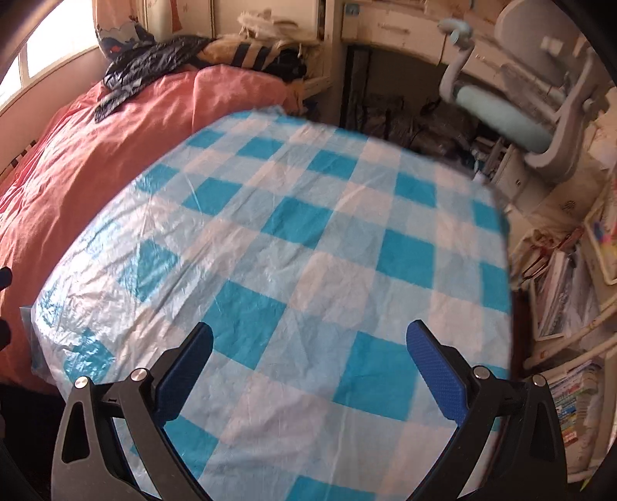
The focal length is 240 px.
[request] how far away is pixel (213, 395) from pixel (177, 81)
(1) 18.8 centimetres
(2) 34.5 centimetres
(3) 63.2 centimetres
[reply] 3
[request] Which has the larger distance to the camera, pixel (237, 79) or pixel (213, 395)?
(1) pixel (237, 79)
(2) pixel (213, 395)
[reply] 1
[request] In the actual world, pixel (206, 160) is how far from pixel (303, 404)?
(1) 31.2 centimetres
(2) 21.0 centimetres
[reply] 1
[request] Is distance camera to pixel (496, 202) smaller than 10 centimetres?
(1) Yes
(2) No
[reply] 2
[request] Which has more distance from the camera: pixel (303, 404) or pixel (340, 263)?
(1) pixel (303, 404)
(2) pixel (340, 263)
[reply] 2
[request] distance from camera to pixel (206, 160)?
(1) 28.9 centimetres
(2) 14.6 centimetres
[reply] 1
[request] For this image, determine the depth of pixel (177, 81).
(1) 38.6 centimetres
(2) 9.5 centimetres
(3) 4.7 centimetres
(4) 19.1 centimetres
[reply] 1
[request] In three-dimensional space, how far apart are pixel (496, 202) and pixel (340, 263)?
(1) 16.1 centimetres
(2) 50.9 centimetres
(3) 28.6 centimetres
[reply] 3
